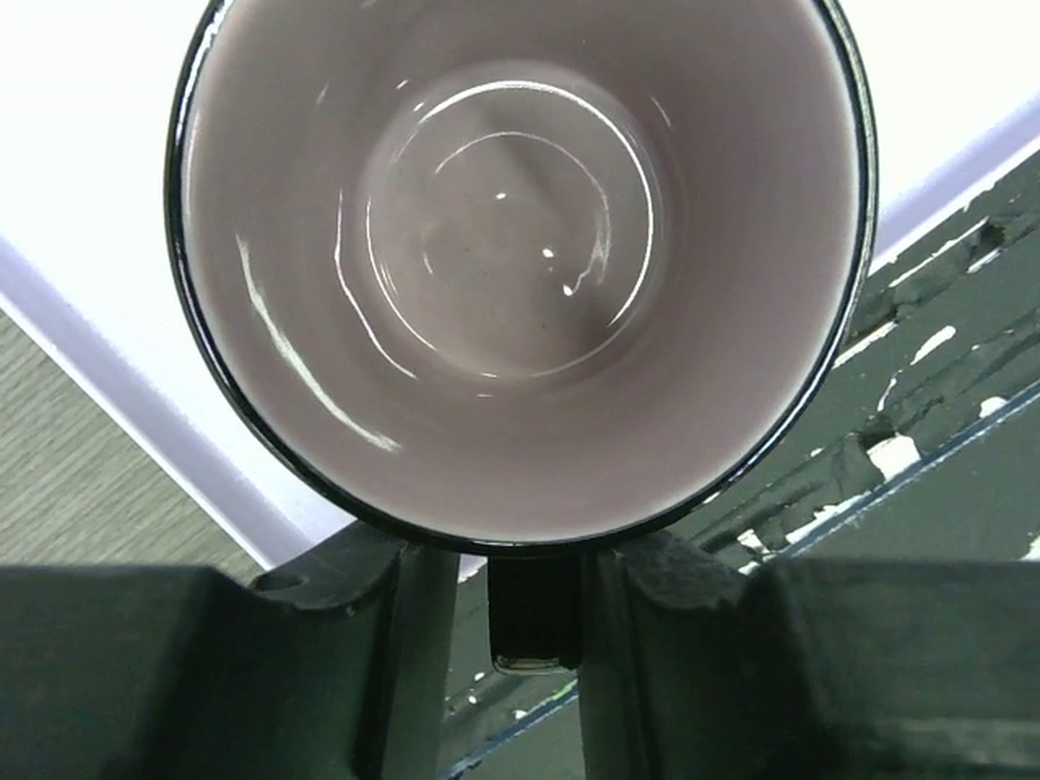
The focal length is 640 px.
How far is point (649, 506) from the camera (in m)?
0.086
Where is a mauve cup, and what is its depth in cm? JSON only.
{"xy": [522, 260], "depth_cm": 12.2}
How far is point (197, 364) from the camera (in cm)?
16.7
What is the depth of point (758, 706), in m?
0.042
